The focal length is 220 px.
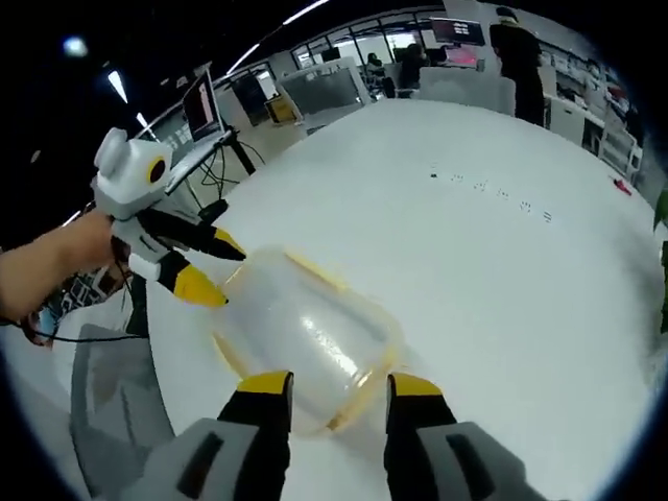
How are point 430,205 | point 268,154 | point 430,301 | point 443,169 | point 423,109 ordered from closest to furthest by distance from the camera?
point 430,301, point 430,205, point 443,169, point 423,109, point 268,154

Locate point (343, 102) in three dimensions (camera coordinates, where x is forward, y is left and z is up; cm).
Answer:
(96.8, -4.6, 90.2)

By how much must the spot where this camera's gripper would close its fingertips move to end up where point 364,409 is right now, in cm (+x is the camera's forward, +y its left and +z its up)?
(4.2, -1.6, -7.6)

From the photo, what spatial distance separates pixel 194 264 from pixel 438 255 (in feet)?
1.504

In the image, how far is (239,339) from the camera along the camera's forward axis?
0.258 meters

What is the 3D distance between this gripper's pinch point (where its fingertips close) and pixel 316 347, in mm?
105

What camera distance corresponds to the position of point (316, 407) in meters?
0.183

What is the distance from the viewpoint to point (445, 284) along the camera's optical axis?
21.8cm

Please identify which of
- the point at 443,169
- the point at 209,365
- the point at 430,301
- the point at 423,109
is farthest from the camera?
the point at 423,109

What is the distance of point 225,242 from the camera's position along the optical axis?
22.2 centimetres

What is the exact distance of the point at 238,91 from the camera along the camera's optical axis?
3.464 meters

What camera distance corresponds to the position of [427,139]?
0.420 metres

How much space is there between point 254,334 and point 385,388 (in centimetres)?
17.1

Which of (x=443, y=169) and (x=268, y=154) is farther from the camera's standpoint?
(x=268, y=154)

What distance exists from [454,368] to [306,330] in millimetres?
162

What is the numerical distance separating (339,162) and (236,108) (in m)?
5.387

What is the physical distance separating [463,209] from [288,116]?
539.1 centimetres

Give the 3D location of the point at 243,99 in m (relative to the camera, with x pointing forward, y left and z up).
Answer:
(3.685, 2.132, 3.876)

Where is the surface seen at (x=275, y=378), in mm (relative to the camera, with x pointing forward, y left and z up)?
(94, 29, -54)

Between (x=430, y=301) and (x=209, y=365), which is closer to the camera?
(x=430, y=301)

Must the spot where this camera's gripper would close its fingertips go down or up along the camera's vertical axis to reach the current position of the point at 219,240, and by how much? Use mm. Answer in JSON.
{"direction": "up", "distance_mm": 84}

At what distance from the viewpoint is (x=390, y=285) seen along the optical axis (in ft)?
0.785

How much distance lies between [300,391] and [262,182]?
50.5 centimetres

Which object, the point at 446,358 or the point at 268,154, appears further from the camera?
the point at 268,154

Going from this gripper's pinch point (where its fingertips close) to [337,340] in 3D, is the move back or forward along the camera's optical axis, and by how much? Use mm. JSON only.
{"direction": "forward", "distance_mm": 93}

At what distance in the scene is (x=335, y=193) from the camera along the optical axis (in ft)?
1.246

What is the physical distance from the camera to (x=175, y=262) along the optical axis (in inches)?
5.99
